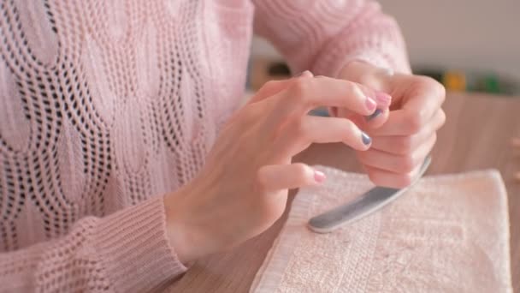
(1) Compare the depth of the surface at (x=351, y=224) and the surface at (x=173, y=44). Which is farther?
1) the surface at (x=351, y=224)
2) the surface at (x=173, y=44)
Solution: 2) the surface at (x=173, y=44)
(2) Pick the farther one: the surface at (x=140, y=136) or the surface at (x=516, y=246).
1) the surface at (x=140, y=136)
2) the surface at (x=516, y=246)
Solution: 1) the surface at (x=140, y=136)
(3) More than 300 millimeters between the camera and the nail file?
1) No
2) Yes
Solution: 2) Yes
